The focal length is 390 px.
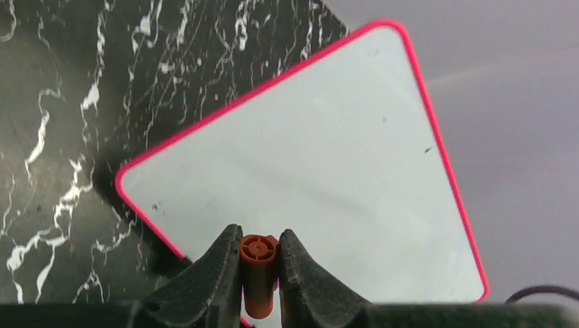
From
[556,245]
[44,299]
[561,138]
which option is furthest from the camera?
[561,138]

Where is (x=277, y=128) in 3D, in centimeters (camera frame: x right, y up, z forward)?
(-1.1, 3.2, 35.8)

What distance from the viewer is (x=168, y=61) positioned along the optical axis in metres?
0.450

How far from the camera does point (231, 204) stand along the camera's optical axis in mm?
392

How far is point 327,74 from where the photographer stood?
1.117 ft

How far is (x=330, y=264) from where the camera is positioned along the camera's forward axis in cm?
45.6

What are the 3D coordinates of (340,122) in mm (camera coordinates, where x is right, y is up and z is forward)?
(47, 38, 365)

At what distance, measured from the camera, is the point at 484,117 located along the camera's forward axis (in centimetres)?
90.3

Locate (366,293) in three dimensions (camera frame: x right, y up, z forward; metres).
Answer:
(0.098, -0.164, 0.490)

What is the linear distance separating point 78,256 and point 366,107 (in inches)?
11.88

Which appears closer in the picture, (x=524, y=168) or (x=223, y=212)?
(x=223, y=212)

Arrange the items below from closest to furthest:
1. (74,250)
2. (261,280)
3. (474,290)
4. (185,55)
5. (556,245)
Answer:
(261,280)
(74,250)
(185,55)
(474,290)
(556,245)

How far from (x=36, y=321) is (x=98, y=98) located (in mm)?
392

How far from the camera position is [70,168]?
0.350 meters

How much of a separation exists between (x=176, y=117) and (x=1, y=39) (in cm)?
18.3

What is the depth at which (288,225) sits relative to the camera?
417 mm

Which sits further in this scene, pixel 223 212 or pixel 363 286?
pixel 363 286

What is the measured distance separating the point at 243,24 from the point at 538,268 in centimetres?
70.2

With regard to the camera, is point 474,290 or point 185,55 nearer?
point 185,55

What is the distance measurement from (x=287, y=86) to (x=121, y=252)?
236mm

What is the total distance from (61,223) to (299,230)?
0.234 m

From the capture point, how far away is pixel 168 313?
0.066m

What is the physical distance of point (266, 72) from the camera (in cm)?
59.5
